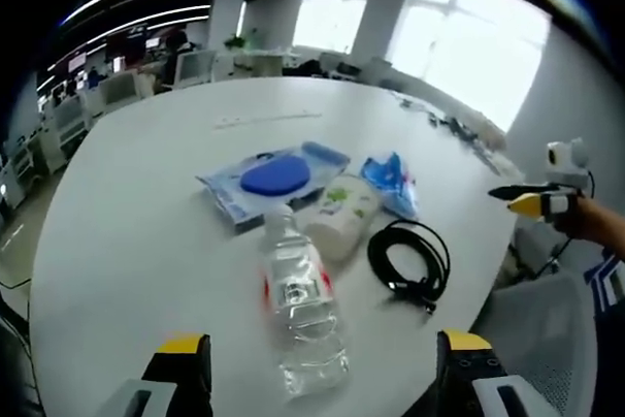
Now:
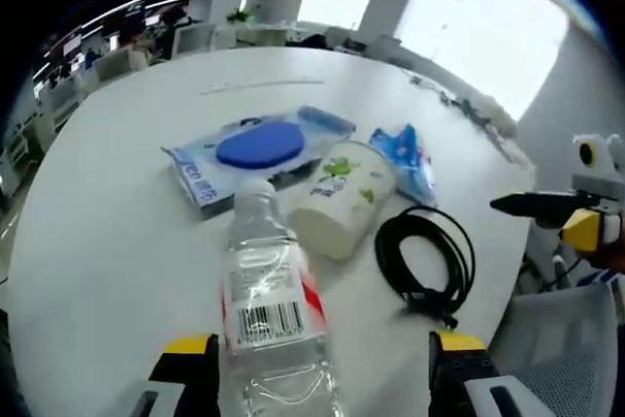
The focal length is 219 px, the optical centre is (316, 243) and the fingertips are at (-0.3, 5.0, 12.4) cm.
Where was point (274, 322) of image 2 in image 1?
[303, 294]
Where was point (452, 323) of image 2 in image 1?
[431, 307]
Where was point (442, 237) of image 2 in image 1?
[423, 244]
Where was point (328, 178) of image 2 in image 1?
[330, 202]
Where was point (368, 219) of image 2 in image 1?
[360, 230]
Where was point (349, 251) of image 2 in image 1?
[346, 253]
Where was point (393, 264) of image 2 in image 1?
[381, 264]
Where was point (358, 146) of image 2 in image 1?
[351, 178]
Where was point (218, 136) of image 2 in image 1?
[240, 169]
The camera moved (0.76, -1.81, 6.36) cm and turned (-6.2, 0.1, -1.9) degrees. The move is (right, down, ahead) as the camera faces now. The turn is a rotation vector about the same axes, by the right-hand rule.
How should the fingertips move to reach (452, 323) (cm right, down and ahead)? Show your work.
Same point in image 1: (431, 307)
Lens distortion: too large to triangulate
Depth ≈ 15.3 cm
Right of the camera ≈ 11.6 cm
Down from the camera ≈ 6.9 cm
From the fingertips = (right, down, depth) − fingertips = (11.6, 6.9, 15.3) − (-0.3, 5.0, 12.4) = (11.9, 1.9, 2.9) cm
Between the fingers? no
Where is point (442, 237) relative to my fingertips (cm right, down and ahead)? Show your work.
Same point in image 1: (423, 244)
Lens distortion: too large to triangulate
Depth ≈ 21.2 cm
Right of the camera ≈ 13.8 cm
Down from the camera ≈ -0.6 cm
From the fingertips = (right, down, depth) − fingertips = (13.8, -0.6, 21.2) − (-0.3, 5.0, 12.4) = (14.1, -5.6, 8.8) cm
Between the fingers? no
